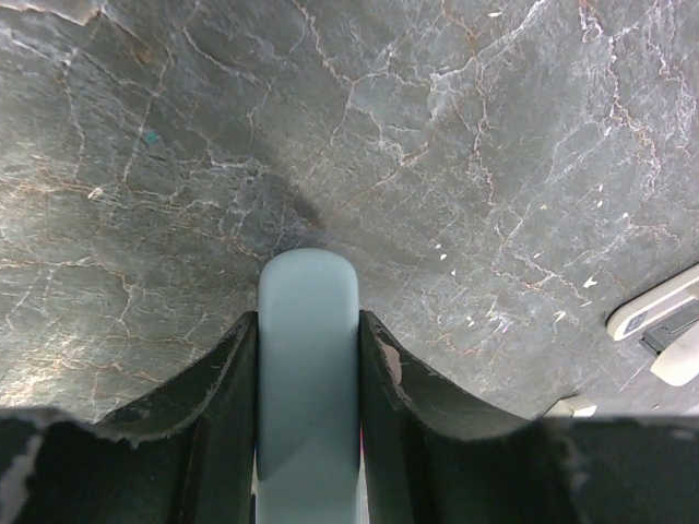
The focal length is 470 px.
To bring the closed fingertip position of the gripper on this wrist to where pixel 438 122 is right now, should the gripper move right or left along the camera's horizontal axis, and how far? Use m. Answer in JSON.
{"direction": "right", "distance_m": 0.038}

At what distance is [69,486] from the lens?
37mm

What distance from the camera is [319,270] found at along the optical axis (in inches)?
4.81

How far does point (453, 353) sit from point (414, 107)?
0.147 m

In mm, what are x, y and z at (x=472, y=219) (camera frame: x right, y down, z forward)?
(44, -15, 174)

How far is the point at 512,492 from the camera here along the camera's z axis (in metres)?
0.043

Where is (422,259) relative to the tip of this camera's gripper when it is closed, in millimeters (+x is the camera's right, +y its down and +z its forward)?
(39, -20, 27)

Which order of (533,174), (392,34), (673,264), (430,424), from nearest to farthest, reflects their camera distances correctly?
(430,424), (392,34), (533,174), (673,264)

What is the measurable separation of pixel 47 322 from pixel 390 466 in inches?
3.84

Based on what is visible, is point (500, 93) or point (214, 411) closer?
point (214, 411)

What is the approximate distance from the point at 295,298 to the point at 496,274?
11.5 centimetres

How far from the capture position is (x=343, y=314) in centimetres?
12.2

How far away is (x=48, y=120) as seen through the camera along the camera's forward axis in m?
0.089

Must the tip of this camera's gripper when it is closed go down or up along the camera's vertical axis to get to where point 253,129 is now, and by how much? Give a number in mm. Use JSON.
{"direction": "up", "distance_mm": 51}

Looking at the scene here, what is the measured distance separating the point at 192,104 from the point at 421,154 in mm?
68

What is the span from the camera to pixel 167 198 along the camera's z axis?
113 millimetres

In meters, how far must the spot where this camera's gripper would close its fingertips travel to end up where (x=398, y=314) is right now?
0.056

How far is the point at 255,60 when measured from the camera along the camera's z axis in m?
0.100

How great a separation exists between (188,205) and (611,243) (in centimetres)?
20.5

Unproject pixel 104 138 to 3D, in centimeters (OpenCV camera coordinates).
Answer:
(-5.2, -2.6, 9.6)

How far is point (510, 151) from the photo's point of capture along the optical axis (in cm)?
15.8

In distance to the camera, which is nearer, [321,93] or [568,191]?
[321,93]

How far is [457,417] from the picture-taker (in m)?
0.072

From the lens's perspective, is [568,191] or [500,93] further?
[568,191]

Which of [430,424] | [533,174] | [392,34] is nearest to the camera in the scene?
[430,424]

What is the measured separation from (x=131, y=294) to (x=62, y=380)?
1.54 inches

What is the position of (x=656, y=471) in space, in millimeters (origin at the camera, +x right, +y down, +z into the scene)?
(20, 14, 33)
